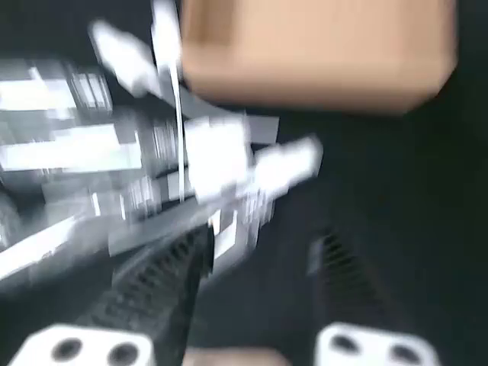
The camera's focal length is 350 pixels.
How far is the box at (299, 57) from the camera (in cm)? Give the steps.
Real size ≈ 18.2 cm
Opposite edges: (181, 57), (456, 57)
Apparent size = 456 − 181 = 275 px
Distance = focal length × real size / apparent size = 350 × 18.2 / 275 = 23.2 cm
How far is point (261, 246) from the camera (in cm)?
23.8
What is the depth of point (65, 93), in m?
0.244
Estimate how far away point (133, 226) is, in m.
0.243
